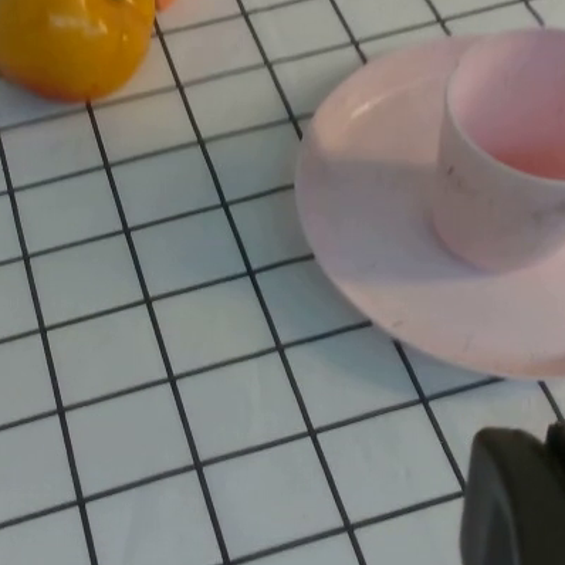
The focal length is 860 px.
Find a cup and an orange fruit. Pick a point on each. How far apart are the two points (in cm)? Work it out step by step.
Cup: pixel (548, 114), depth ≈ 36.4 cm
Orange fruit: pixel (63, 29), depth ≈ 39.4 cm
Offset across the image ≈ 21.3 cm
Depth offset = 39.4 - 36.4 = 3.0 cm
Straight-line distance = √(offset across the image² + depth offset²) = √(21.3² + 3.0²) = 21.5 cm
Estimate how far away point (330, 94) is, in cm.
42.6
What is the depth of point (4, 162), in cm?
43.0
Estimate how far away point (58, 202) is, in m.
0.415
